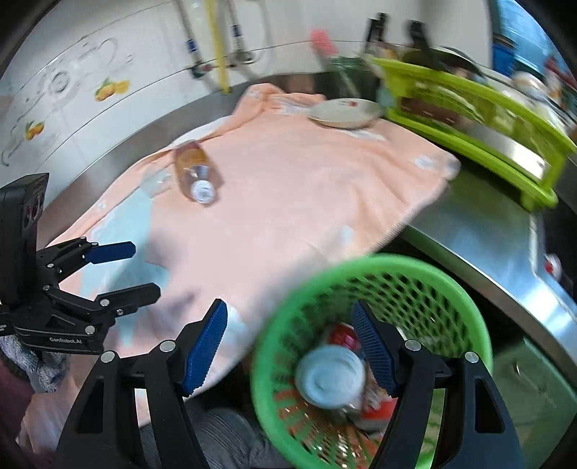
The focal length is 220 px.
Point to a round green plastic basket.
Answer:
(433,285)

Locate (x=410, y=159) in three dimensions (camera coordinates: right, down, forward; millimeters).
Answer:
(206, -144, 311)

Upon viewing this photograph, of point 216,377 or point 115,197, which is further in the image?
point 115,197

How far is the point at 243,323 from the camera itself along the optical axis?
0.217 m

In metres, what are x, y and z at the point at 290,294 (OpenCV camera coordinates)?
(0.003, 0.055, 0.247)

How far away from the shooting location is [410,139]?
0.328m

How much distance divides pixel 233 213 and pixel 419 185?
271 millimetres

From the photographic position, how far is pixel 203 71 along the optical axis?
41.5 centimetres

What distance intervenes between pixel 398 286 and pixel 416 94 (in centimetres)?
34.4

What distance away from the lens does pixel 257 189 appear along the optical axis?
0.328 m

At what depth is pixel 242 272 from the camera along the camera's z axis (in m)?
0.237

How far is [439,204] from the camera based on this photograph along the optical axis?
0.265m

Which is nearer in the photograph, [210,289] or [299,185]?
[210,289]

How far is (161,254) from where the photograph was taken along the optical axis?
27.7 centimetres

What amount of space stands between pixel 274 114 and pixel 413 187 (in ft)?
1.593

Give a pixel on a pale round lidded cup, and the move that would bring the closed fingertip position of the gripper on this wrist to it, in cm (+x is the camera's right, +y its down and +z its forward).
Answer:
(330, 375), offset (5.6, 13.6, 12.6)

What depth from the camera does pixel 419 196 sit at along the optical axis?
0.262 m

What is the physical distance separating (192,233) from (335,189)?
208 millimetres

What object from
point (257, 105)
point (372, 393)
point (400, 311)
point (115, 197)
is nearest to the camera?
point (372, 393)
